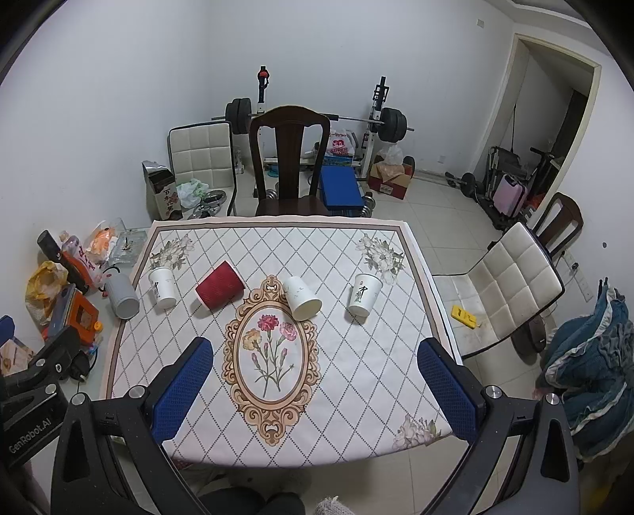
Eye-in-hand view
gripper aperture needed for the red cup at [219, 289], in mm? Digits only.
73

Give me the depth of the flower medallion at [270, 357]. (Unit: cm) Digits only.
49.5

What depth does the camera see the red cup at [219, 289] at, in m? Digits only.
0.520

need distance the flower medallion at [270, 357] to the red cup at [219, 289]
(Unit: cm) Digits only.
18.8

